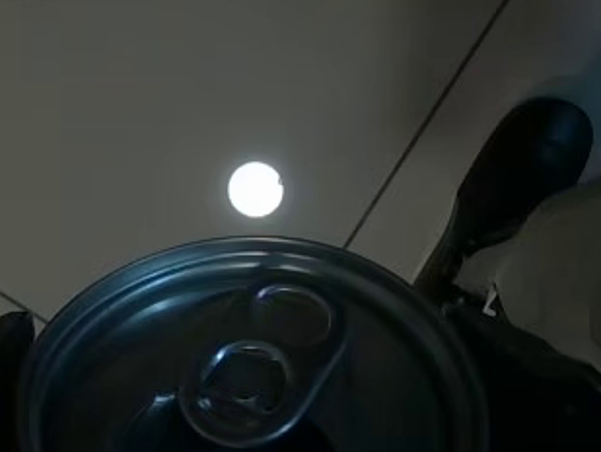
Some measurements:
Between the spot at pixel (69,24) and the spot at pixel (185,394), the one more in the foreground is the spot at pixel (185,394).
Measured from the camera, the spot at pixel (2,271) is 24.5 in away.
The spot at pixel (34,351) lies at roughly 3.2 in from the camera.
